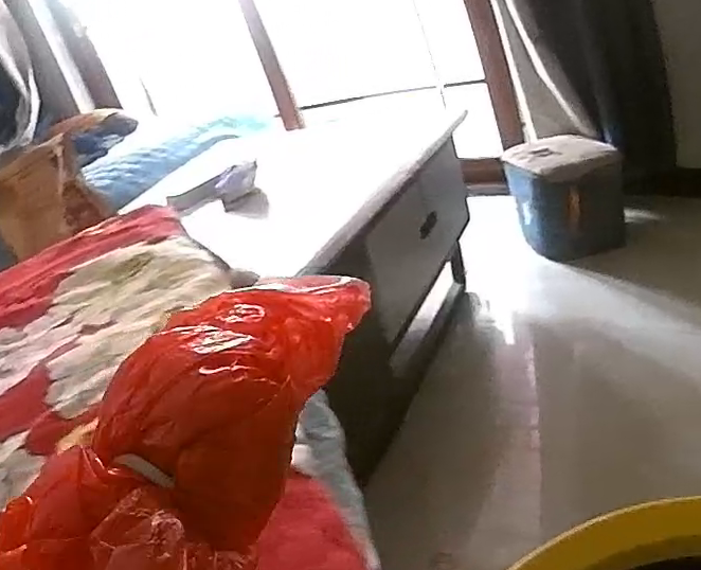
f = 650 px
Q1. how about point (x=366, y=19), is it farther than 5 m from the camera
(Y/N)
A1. N

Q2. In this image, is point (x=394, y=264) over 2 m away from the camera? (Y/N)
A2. N

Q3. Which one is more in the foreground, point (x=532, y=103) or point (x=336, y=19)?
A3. Looks like point (x=532, y=103).

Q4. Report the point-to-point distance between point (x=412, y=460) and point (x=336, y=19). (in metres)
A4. Best guess: 1.70 m.

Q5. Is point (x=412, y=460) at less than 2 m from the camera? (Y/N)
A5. Y

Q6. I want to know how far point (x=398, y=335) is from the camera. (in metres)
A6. About 1.15 m.

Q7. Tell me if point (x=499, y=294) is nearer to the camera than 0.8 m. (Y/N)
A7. N

